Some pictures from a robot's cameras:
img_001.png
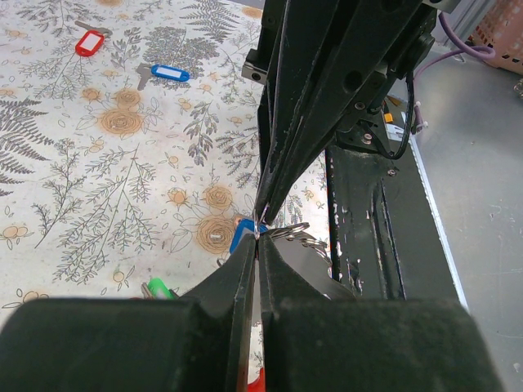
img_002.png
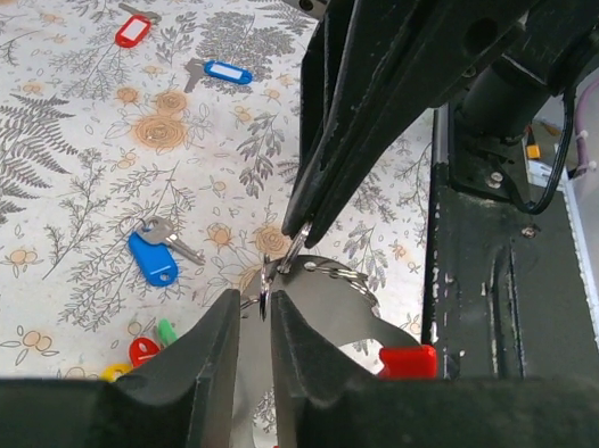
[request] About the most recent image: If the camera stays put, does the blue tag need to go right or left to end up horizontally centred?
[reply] right
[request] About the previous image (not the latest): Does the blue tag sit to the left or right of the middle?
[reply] left
